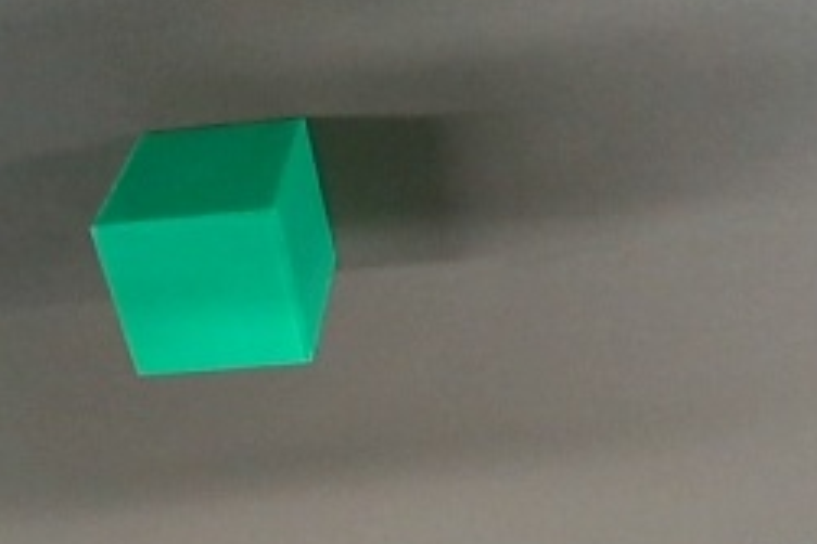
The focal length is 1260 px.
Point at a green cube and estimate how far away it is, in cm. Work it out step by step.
Position in the image: (213, 232)
Opposite edges: (203, 127), (224, 371)
Size in pixels = √((224 - 203)² + (371 - 127)²) = 245 px
Real size ≈ 4.9 cm
Depth = focal length · real size / size in pixels = 1260 · 4.9 / 245 = 25.2 cm
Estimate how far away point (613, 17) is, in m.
0.245
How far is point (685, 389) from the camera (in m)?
0.288
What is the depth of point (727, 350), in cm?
28.2
